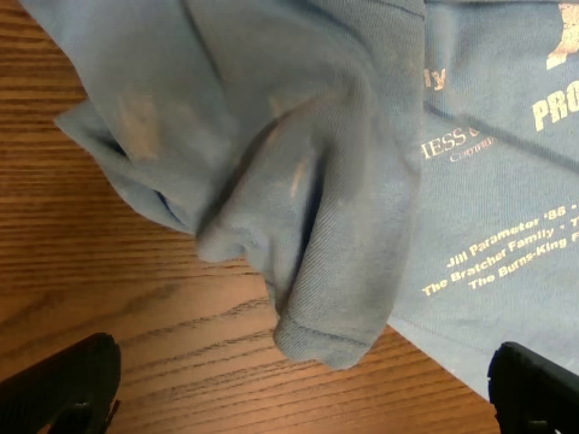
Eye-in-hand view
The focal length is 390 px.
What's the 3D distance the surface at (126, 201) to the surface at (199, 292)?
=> approximately 2.0 inches
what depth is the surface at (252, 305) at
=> approximately 6.9 inches
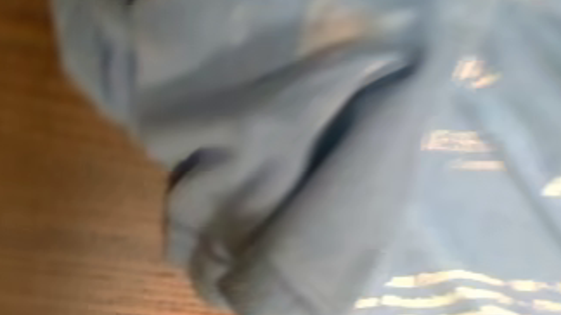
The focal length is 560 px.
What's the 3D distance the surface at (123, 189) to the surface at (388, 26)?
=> approximately 3.9 inches
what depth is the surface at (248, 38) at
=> approximately 6.6 inches
